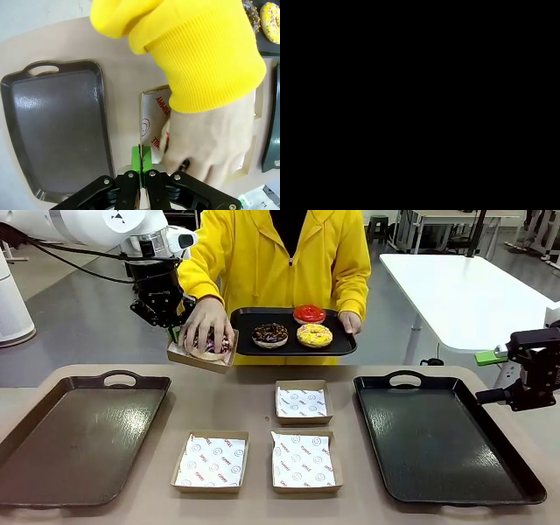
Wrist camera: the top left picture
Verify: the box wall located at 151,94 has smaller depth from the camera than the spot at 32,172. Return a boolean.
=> True
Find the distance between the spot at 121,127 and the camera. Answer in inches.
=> About 14.1 in.
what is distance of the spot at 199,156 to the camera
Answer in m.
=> About 0.136 m.
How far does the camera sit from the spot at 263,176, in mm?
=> About 440 mm.
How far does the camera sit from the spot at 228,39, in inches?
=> About 3.5 in.
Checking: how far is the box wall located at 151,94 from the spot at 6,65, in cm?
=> About 41.9 cm.
